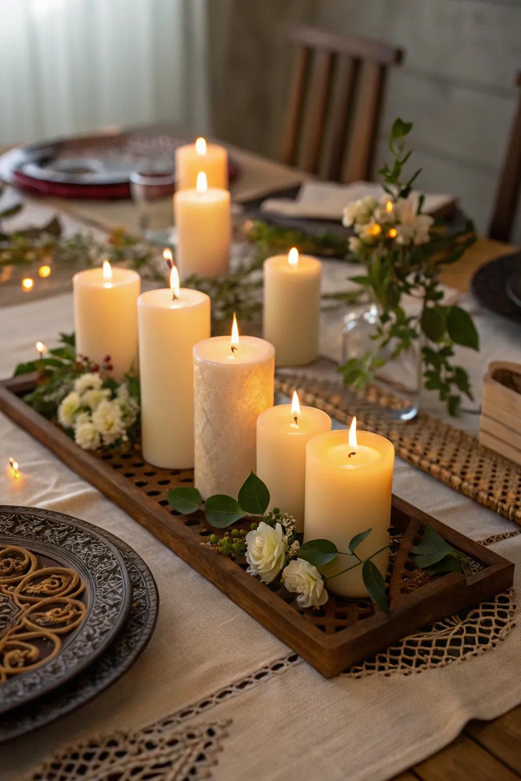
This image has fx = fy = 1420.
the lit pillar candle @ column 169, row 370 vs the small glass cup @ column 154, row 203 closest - The lit pillar candle
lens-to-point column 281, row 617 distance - 1.1 metres
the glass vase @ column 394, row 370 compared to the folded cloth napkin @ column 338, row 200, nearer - The glass vase
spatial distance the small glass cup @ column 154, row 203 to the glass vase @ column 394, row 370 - 0.5 metres
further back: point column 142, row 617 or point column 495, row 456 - Point column 495, row 456
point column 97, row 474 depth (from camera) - 1.3 metres
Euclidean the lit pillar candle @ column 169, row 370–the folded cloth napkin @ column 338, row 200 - 0.7 metres
